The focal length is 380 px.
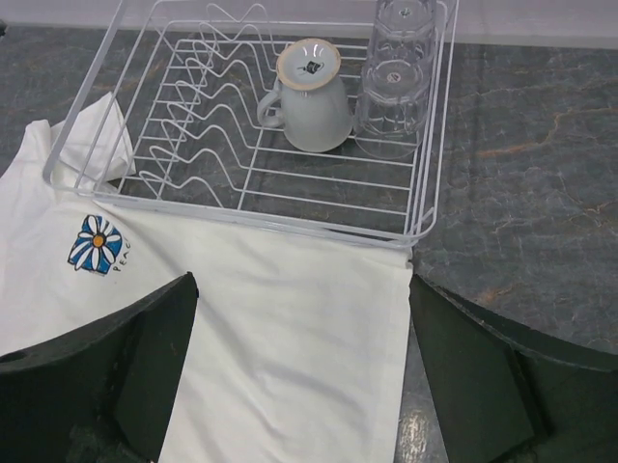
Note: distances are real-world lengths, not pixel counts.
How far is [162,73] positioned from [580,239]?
1.930 feet

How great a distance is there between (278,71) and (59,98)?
422mm

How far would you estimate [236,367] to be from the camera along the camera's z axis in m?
0.408

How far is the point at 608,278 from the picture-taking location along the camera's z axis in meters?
0.379

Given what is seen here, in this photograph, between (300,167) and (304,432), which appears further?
(300,167)

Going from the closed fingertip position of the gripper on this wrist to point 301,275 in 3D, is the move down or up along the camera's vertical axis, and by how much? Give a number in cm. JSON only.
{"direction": "down", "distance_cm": 2.8}

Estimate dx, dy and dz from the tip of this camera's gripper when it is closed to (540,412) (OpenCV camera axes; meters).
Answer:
(0.044, 0.012, -0.082)

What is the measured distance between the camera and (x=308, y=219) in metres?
0.446

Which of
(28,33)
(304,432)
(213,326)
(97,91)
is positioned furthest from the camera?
(28,33)

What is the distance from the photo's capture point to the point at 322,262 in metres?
0.426

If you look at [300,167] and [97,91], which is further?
[97,91]

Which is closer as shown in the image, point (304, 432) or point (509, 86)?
point (304, 432)

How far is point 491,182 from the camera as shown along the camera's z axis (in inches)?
17.00

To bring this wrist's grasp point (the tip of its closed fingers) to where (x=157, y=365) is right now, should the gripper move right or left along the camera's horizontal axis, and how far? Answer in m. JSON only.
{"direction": "left", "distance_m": 0.042}

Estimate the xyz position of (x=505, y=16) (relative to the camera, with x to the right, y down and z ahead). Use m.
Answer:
(0.253, -0.275, 0.477)

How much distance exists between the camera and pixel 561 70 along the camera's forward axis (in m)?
0.465

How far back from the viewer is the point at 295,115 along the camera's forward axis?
1.353ft

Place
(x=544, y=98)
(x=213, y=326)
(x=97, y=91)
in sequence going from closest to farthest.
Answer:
1. (x=213, y=326)
2. (x=544, y=98)
3. (x=97, y=91)

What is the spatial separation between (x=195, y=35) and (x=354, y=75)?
266 millimetres

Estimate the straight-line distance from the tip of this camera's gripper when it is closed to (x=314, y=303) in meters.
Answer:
0.273

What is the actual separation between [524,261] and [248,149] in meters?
0.348

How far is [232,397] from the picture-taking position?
40.0cm

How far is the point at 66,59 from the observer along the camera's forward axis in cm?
61.8

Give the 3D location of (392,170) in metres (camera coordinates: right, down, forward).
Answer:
(0.102, -0.074, 0.450)

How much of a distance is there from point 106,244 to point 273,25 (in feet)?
1.247

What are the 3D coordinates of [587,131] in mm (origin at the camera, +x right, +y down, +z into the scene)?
(325, -117, 433)
